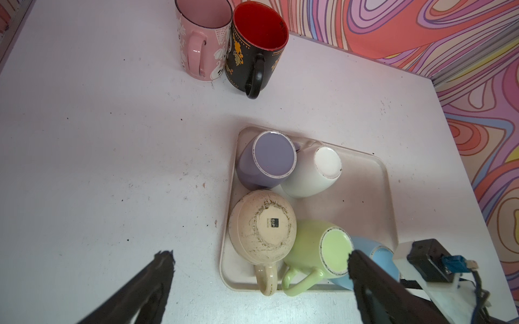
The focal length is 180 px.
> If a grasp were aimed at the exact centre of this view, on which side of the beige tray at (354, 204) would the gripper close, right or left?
left
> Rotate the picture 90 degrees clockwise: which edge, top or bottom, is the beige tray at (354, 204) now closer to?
bottom
